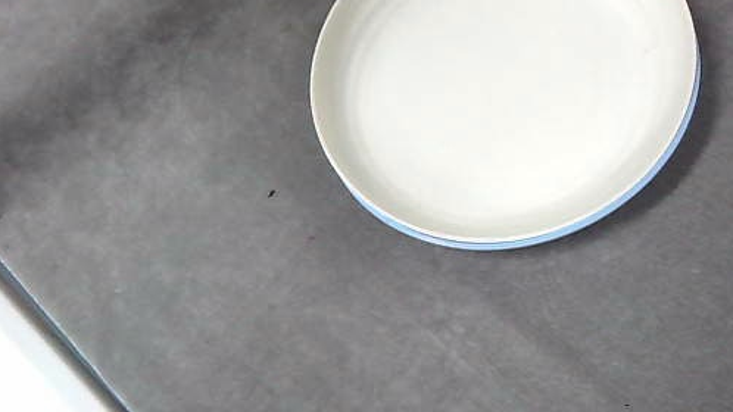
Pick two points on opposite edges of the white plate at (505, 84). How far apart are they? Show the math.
Real size ≈ 20.3 cm
Opposite edges: (311, 94), (695, 94)
Size in the image = 695 − 311 = 384 px
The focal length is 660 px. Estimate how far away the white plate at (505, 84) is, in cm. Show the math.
Distance = focal length × real size / size in the image = 660 × 20.3 / 384 = 34.9 cm
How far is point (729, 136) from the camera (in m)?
0.341
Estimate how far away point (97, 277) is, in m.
0.426
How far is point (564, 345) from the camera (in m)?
0.331
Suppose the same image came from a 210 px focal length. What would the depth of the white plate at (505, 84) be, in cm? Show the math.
Distance = focal length × real size / size in the image = 210 × 20.3 / 384 = 11.1 cm
